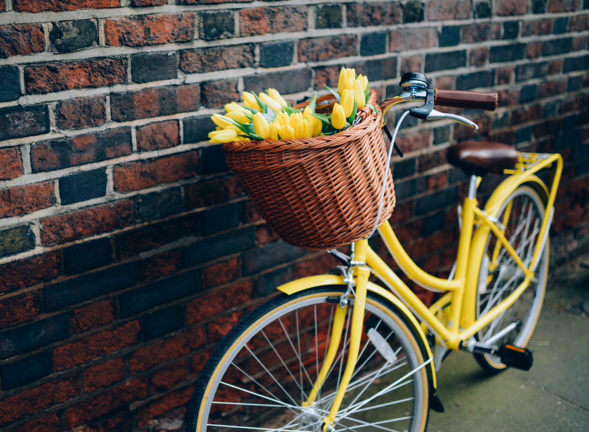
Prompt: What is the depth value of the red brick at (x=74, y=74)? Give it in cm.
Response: 156.7 centimetres.

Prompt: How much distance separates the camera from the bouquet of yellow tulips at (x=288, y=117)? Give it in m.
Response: Depth: 1.493 metres.

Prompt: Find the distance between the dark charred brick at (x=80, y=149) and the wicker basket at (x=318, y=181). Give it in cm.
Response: It comes to 52.0 centimetres.

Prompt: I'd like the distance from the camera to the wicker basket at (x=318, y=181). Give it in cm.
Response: The camera is 144.4 centimetres from the wicker basket at (x=318, y=181).

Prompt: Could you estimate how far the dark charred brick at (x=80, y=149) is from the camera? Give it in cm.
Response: The camera is 160.9 centimetres from the dark charred brick at (x=80, y=149).

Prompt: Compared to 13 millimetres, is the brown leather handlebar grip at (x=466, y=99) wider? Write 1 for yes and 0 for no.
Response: 1

